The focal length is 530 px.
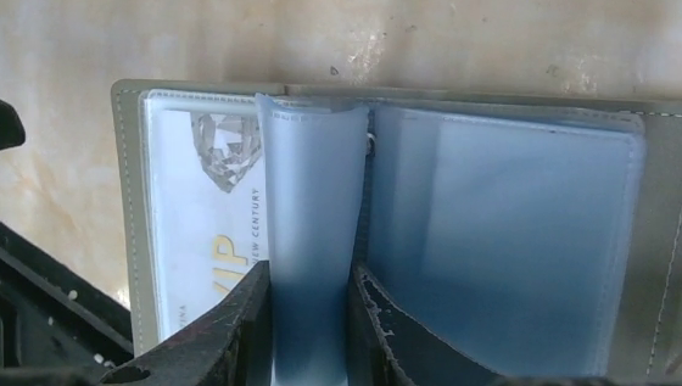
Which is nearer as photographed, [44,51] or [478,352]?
[478,352]

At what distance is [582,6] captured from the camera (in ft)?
0.426

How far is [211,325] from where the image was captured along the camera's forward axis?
94 mm

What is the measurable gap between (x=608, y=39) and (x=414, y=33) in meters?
0.051

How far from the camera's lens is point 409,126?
0.404 feet

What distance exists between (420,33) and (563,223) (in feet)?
0.229

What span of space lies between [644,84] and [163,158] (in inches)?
5.07

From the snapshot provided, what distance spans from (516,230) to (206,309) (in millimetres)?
98

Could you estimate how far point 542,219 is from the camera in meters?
0.114

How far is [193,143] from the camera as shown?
151 millimetres

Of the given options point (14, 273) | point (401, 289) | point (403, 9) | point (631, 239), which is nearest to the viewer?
point (631, 239)

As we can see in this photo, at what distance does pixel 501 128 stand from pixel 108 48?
182mm

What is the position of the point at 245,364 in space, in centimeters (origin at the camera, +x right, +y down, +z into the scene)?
(-1.6, 2.9, 8.8)

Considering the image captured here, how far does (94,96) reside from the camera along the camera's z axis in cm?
23.7

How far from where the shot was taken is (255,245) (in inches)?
5.95

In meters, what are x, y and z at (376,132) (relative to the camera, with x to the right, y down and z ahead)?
(0.008, -0.014, 0.127)

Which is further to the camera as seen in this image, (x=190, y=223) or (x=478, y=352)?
(x=190, y=223)

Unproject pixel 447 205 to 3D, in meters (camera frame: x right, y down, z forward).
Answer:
(0.024, 0.003, 0.122)

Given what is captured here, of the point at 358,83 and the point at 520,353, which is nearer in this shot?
the point at 520,353

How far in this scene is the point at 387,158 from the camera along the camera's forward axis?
0.126 m

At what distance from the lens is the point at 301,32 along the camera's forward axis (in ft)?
0.568

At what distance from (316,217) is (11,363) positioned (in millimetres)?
297

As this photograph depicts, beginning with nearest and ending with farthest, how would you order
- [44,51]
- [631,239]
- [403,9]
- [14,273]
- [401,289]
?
1. [631,239]
2. [401,289]
3. [403,9]
4. [44,51]
5. [14,273]
